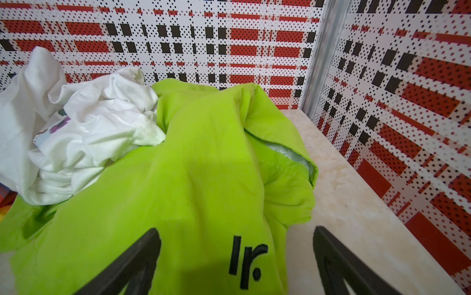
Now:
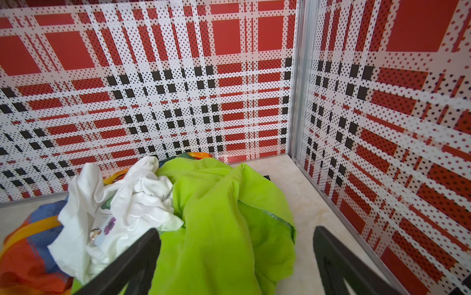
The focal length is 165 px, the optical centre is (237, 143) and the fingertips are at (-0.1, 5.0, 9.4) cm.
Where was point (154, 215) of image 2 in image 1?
[125, 117]
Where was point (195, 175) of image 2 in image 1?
[190, 92]
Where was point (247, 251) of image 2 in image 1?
[254, 175]
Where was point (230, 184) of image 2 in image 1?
[239, 90]
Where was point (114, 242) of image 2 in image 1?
[61, 144]
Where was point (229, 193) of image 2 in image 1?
[236, 101]
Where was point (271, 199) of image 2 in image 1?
[286, 133]
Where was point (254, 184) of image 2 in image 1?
[266, 114]
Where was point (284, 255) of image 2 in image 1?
[300, 197]
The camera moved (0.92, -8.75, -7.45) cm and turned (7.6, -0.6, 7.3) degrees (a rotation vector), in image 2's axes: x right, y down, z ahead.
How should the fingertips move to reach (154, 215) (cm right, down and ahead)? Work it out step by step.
In image 1: (125, 117)
Lens distortion: small, but non-square pixels can throw off triangulation
Depth by eye ≈ 24.6 cm
Right of the camera ≈ -12.4 cm
Down from the camera ≈ 10.0 cm
Offset = (right, down, depth) - fingertips = (-12.4, 10.0, 24.6) - (-0.1, 5.0, 9.4) = (-12.3, 5.0, 15.2) cm
Between the fingers? no
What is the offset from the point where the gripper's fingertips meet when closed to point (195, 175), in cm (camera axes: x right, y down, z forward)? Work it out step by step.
In image 1: (190, 92)
Lens distortion: small, but non-square pixels can throw off triangulation
Depth by eye ≈ 33.0 cm
Right of the camera ≈ -8.4 cm
Down from the camera ≈ 5.8 cm
Offset = (right, down, depth) - fingertips = (-8.4, 5.8, 33.0) - (-0.1, 5.0, 9.4) = (-8.3, 0.8, 23.6) cm
Between the fingers? no
